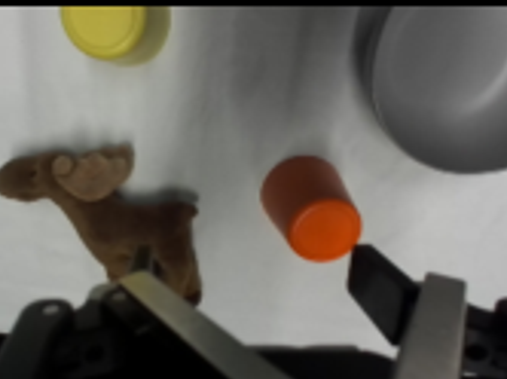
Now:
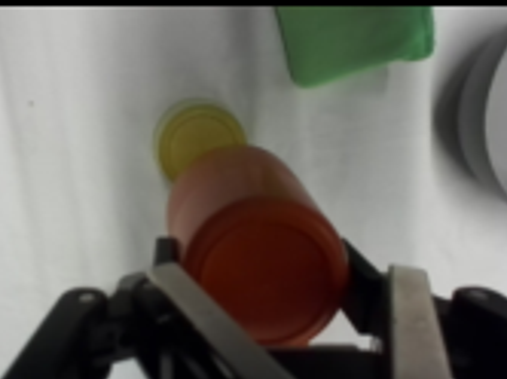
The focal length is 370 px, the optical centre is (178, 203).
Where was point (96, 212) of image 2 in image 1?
[17, 65]
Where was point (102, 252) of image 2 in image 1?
[20, 106]
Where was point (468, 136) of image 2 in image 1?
[369, 58]
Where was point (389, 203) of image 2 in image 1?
[293, 115]
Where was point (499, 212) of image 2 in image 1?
[389, 145]
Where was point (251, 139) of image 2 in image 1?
[177, 21]
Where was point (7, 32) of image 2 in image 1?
out of view
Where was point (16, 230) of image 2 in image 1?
out of view
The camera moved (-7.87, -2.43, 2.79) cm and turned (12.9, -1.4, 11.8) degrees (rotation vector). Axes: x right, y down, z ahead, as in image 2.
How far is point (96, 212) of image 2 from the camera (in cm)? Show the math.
Same point in image 1: (17, 65)
Lens distortion: small
Corrected for the turn = (17, 65) rotated by (-12.9, 1.4, -11.8) degrees = (20, 187)
Disparity in x = 20 - 96 = -76 px
Pixels from centre = 20 - 178 = -158 px
Depth = (focal length * move right - pixels from centre * move ahead) / disparity = (370 * (-7.87) - (-158) * 2.79) / (-76) = (-2911.9 - (-440.82)) / (-76) = -2471.08 / (-76) = 32.5 cm
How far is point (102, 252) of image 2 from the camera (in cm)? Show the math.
Same point in image 1: (20, 106)
Lens distortion: small
Corrected for the turn = (20, 106) rotated by (-12.9, 1.4, -11.8) degrees = (26, 223)
Disparity in x = 26 - 102 = -76 px
Pixels from centre = 26 - 178 = -152 px
Depth = (focal length * move right - pixels from centre * move ahead) / disparity = (370 * (-7.87) - (-152) * 2.79) / (-76) = (-2911.9 - (-424.08)) / (-76) = -2487.82 / (-76) = 32.7 cm
